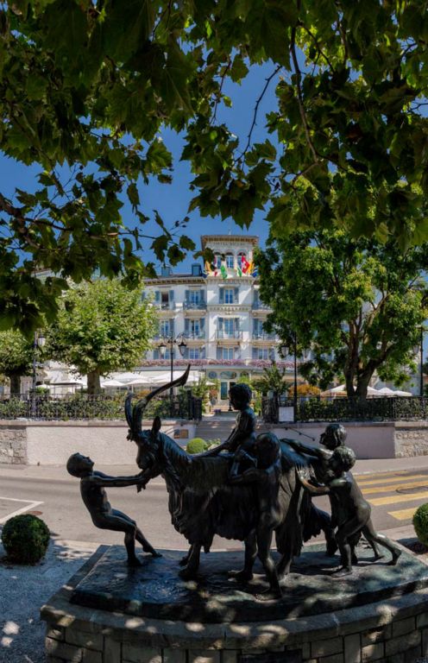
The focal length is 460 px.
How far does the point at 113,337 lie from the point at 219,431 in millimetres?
6803

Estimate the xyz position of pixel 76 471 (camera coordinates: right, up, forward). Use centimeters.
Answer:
(-139, -142, 466)

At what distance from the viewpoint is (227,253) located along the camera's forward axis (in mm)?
47719

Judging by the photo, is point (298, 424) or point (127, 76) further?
point (298, 424)

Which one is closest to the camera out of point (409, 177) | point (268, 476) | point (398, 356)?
point (409, 177)

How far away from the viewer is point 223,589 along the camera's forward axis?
4.38m

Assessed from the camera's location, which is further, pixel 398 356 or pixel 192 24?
pixel 398 356

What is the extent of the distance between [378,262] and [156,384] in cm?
2033

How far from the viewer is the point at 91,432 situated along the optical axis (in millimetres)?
18328

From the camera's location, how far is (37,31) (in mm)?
4031

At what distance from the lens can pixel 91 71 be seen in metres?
2.16

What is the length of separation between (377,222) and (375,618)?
11.2 ft

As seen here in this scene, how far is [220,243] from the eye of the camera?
46.9 meters

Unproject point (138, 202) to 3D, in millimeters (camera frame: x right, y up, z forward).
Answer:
(-767, 1310, 4672)

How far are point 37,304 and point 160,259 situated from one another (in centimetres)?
141

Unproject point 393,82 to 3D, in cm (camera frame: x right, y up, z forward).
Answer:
(128, 177, 327)

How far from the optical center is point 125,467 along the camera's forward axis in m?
17.7

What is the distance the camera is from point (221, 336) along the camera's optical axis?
4762 centimetres

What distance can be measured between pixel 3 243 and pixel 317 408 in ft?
55.1

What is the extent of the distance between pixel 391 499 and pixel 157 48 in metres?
11.9

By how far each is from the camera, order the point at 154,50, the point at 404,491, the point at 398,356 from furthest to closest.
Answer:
the point at 398,356 → the point at 404,491 → the point at 154,50

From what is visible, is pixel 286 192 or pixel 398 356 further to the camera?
pixel 398 356

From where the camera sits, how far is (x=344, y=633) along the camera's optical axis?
3.92m
